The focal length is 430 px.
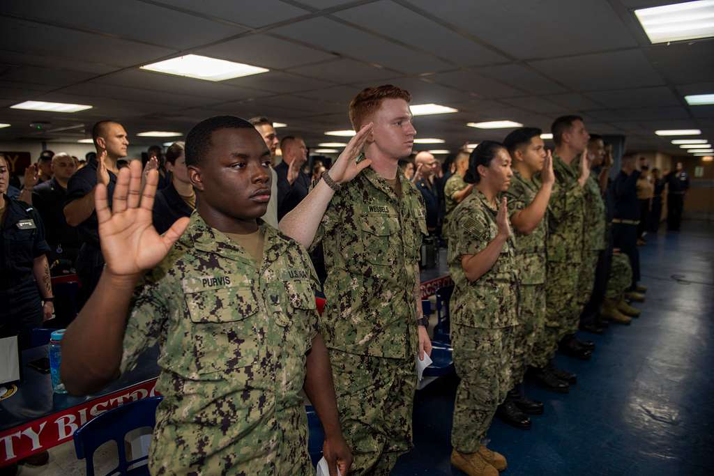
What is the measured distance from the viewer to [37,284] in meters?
2.80

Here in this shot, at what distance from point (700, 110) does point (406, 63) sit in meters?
5.41

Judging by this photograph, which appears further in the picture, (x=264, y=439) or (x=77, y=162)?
(x=77, y=162)

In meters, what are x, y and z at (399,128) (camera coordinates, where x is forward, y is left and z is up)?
(1.81, -0.18, 0.46)

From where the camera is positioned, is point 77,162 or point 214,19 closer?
point 214,19

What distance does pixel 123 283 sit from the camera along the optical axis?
2.85 feet

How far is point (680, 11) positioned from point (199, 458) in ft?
12.3

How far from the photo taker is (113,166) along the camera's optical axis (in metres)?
3.27

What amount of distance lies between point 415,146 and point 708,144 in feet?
27.7

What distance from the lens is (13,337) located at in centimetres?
164

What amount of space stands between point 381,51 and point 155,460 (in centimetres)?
354

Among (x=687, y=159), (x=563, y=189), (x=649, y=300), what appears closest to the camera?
(x=563, y=189)

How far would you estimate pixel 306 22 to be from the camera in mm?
3031

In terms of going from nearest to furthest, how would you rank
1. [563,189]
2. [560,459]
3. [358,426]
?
[358,426]
[560,459]
[563,189]

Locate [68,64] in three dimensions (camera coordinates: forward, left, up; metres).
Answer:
(4.10, 2.73, 1.64)

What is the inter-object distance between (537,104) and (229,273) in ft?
20.9

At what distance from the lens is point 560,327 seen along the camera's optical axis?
11.7 feet

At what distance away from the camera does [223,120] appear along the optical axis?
1.14 metres

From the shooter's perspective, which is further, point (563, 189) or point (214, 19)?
point (563, 189)

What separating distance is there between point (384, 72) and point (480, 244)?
9.43ft

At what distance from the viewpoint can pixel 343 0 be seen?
2613 millimetres

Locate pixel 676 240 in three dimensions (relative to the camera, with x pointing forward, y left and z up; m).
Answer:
(11.49, -8.48, -0.06)

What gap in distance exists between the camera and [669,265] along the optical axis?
805 cm
